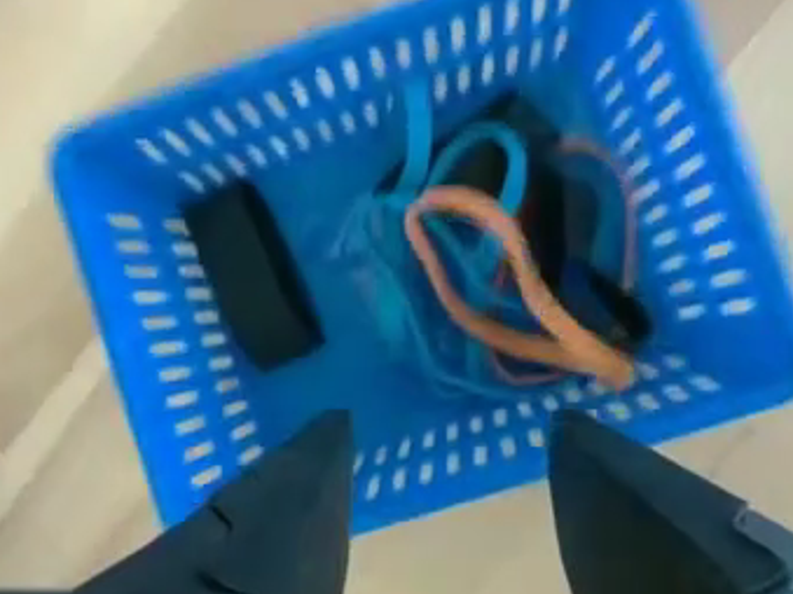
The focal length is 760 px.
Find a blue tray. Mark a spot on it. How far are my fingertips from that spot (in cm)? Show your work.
Where the fingertips would meet: pixel (449, 446), depth ≈ 11.0 cm
Blue tray: pixel (567, 26), depth ≈ 20.0 cm
Forward = object depth − fingertip depth = 20.0 − 11.0 = 9.0 cm
Right of the fingertips ≈ 4.0 cm
Down from the fingertips ≈ -9.5 cm
Total distance = √(forward² + right² + down²) = √(9.0² + 4.0² + (-9.5)²) = 13.7 cm
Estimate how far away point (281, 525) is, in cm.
7.0
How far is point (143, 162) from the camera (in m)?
0.200
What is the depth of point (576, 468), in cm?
9.1
